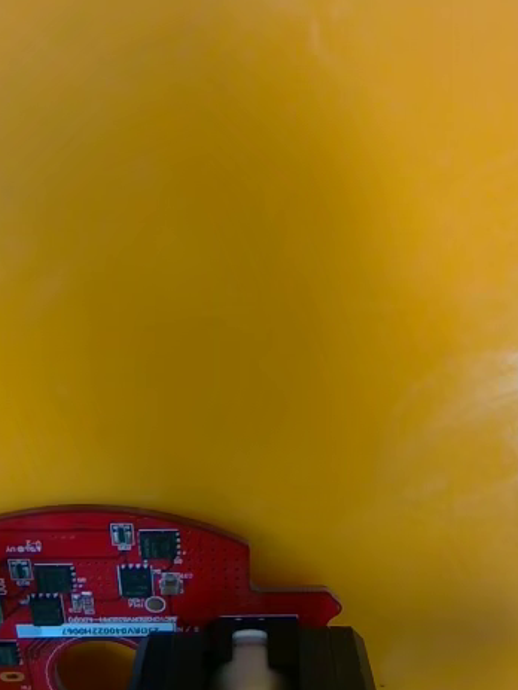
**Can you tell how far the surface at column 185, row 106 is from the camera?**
6.8 cm

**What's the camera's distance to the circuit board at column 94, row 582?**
9.5 cm

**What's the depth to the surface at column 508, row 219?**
7.5 cm

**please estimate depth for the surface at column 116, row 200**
7.1 cm

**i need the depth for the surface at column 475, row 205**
7.4 cm

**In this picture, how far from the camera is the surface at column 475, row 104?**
6.9 cm

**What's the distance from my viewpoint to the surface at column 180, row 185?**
7.1 cm

